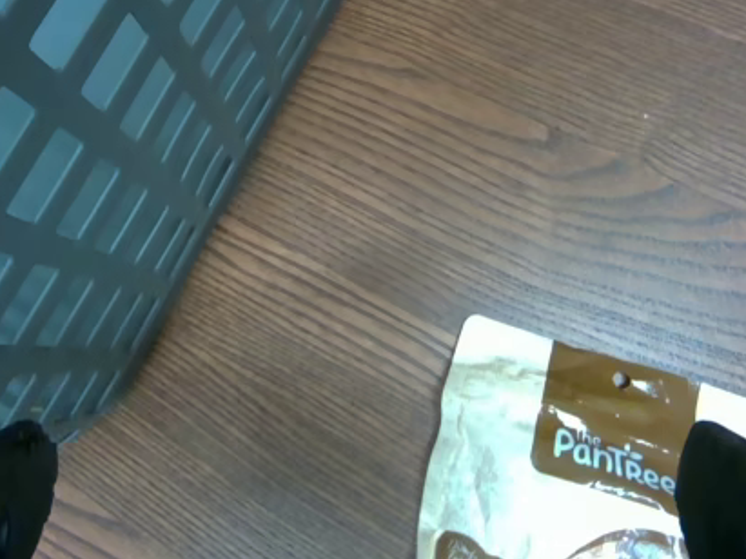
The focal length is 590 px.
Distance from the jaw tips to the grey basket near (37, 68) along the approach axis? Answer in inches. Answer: 3 inches
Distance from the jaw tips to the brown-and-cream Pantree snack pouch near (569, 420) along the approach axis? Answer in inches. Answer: 5 inches
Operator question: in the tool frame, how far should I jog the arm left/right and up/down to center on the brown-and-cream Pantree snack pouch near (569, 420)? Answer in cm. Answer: 10 centimeters right, 11 centimeters down
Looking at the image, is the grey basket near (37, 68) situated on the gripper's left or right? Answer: Left
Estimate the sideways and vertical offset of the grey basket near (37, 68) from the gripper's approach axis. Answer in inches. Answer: 3 inches left, 2 inches up
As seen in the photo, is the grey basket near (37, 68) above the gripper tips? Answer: Yes
